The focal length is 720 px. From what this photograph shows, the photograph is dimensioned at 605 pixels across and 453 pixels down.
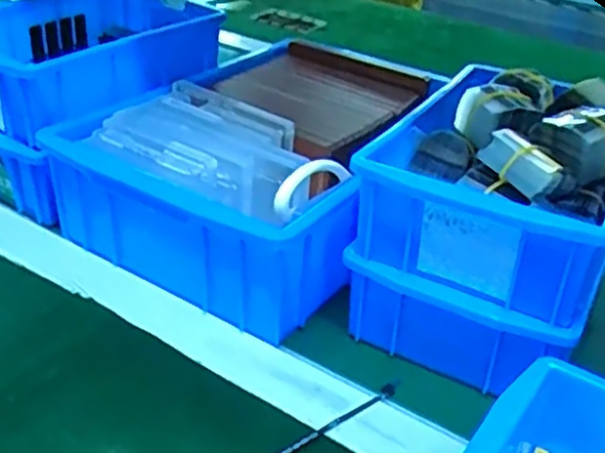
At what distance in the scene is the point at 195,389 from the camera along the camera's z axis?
0.384 metres

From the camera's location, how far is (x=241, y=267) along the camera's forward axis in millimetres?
410

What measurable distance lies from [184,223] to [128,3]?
337 millimetres

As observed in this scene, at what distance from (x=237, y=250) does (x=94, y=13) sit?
34.2 cm

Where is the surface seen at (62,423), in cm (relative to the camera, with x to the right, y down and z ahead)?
(-12.1, 9.9, 36.3)

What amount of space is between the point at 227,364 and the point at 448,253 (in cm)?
14.0

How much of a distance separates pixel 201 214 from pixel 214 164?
6.9 centimetres

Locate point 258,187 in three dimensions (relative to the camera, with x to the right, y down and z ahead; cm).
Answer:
(-3.0, -2.6, 48.5)

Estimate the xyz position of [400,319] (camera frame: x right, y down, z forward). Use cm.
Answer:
(5.6, 5.3, 40.7)

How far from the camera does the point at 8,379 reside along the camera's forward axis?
39.0cm

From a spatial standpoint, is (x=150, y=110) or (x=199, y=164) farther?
(x=150, y=110)

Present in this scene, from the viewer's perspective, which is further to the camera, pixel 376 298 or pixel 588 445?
pixel 376 298

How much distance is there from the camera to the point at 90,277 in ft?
1.558

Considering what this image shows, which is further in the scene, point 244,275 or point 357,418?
point 244,275

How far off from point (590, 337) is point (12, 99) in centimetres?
44.6

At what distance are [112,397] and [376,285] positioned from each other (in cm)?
15.6

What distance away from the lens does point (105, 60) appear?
512 mm

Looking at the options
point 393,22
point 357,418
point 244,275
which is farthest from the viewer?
point 393,22

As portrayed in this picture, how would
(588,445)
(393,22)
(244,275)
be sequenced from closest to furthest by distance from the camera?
(588,445), (244,275), (393,22)

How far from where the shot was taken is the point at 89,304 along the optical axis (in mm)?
442

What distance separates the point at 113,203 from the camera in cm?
46.2

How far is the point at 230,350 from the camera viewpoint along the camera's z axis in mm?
422

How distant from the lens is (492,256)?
0.358 meters
